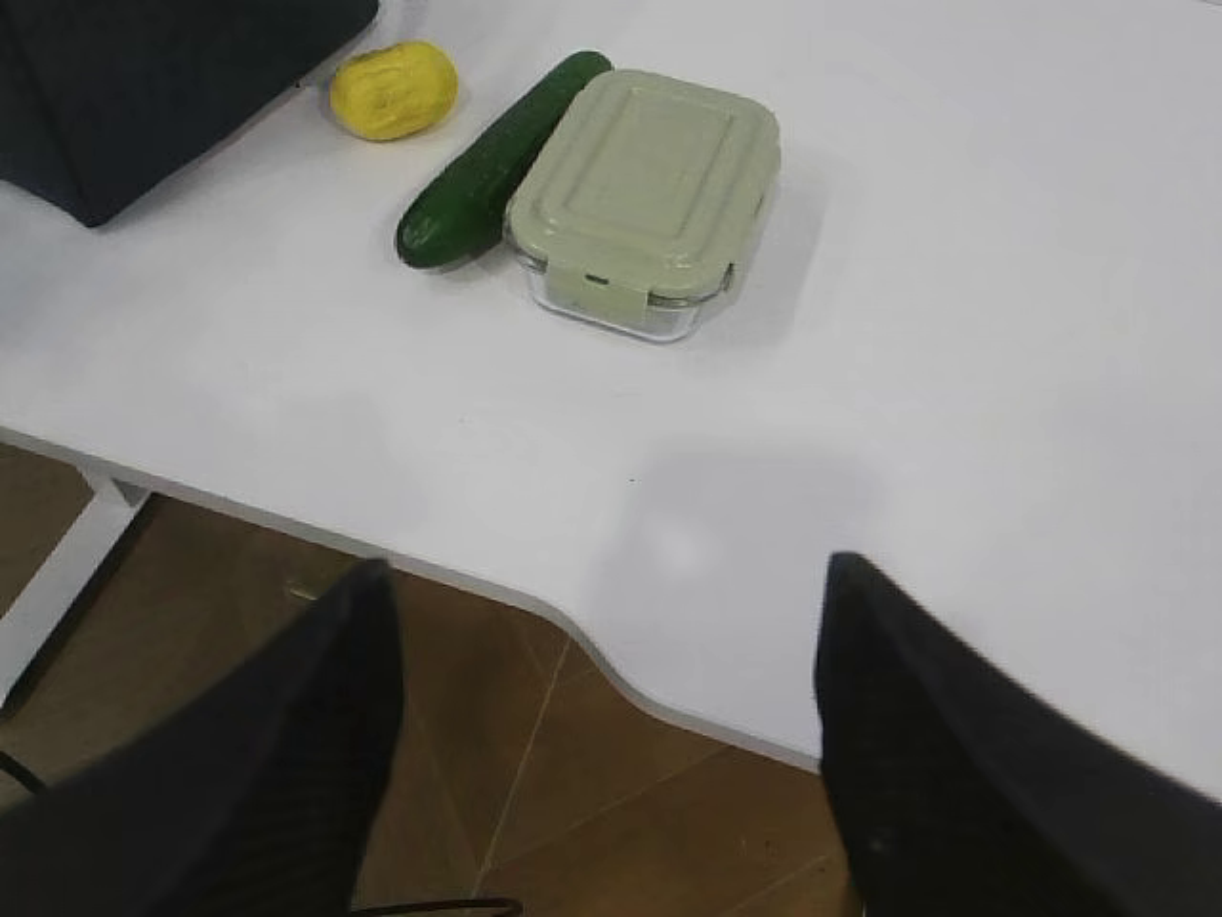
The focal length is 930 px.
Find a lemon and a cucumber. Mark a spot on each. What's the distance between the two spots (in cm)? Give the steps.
Lemon: pixel (392, 90), depth ≈ 49.1 cm
Cucumber: pixel (499, 159), depth ≈ 46.0 cm
Difference in the image plane ≈ 7.4 cm
Depth difference = 49.1 - 46.0 = 3.1 cm
Total distance = sqrt(difference in the image plane^2 + depth difference^2) = sqrt(7.4^2 + 3.1^2) = 8.0 cm
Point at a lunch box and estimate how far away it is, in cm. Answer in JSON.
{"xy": [646, 182], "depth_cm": 41.9}
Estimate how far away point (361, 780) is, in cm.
10.1
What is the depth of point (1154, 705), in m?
0.350
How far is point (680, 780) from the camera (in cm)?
107.3
